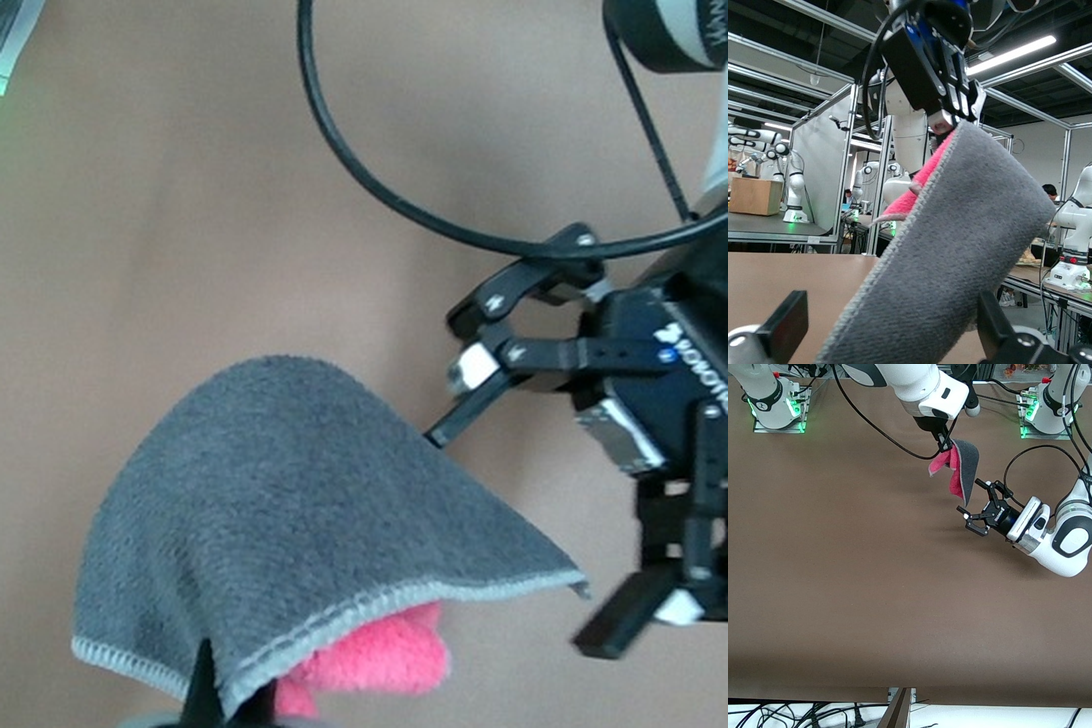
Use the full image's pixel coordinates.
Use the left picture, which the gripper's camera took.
<question>Looking at this photo, what's the depth of the towel seen at [289, 519]?
A. 7 centimeters B. 16 centimeters C. 10 centimeters</question>
<answer>B.</answer>
<question>More than 20 centimeters wide: is that true of the towel seen at [289, 519]?
A. Yes B. No</question>
<answer>B.</answer>
